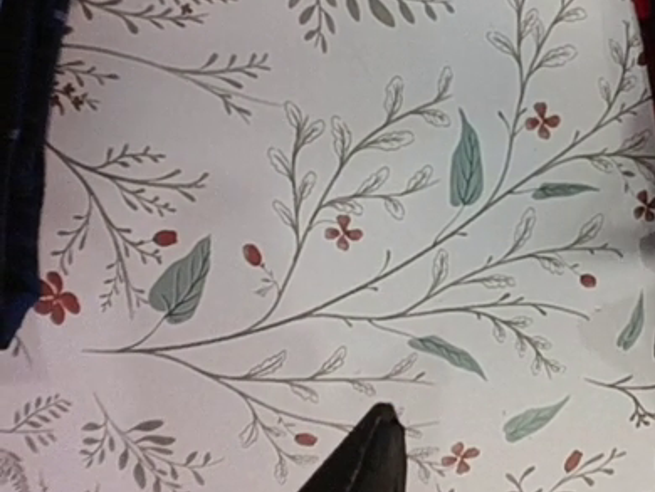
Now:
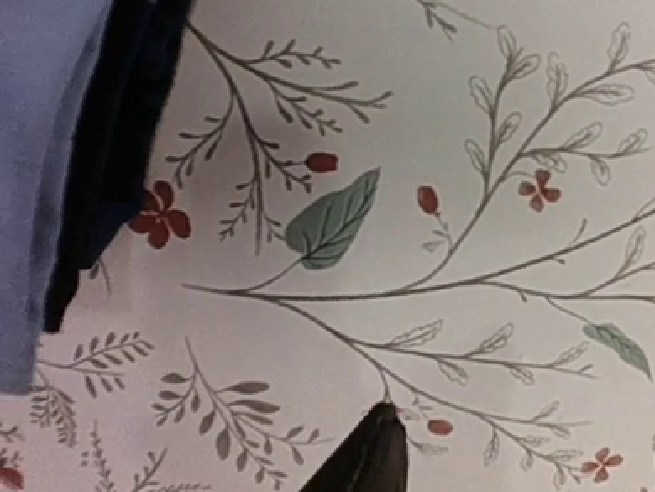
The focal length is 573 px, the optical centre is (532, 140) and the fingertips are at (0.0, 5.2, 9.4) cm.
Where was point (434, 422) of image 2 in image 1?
[299, 436]
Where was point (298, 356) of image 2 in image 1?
[180, 395]
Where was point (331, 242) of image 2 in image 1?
[185, 300]
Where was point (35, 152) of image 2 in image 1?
out of view
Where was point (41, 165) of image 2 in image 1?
out of view
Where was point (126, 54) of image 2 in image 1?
[4, 181]
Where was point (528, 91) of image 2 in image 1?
[318, 152]
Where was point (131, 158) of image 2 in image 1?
[22, 259]
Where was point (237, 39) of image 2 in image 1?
[85, 150]
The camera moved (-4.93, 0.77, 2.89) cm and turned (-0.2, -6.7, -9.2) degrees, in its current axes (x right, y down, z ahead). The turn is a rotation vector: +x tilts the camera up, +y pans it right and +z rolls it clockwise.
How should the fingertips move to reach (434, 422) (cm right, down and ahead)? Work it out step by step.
Same point in image 1: (299, 436)
Lens distortion: too large to triangulate
Estimated depth ≈ 15.9 cm
Right of the camera ≈ -3.0 cm
Down from the camera ≈ 8.6 cm
Offset = (right, down, depth) - fingertips = (-3.0, 8.6, 15.9) - (0.0, 5.2, 9.4) = (-3.0, 3.4, 6.5) cm
Would the fingertips close on that exact spot? no
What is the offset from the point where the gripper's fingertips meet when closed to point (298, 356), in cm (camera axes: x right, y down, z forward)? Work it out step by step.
Same point in image 1: (180, 395)
Lens distortion: too large to triangulate
Estimated depth ≈ 14.5 cm
Right of the camera ≈ -6.6 cm
Down from the camera ≈ 6.1 cm
Offset = (right, down, depth) - fingertips = (-6.6, 6.1, 14.5) - (0.0, 5.2, 9.4) = (-6.6, 0.9, 5.1) cm
Would the fingertips close on that exact spot? no
